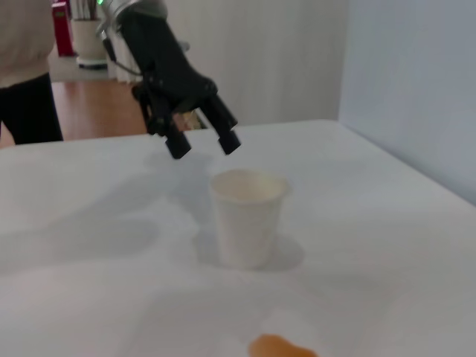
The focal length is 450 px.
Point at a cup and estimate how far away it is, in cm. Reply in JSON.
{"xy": [248, 241], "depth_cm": 39.9}
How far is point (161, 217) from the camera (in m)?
0.492
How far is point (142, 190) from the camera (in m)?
0.546
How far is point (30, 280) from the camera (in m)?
0.392
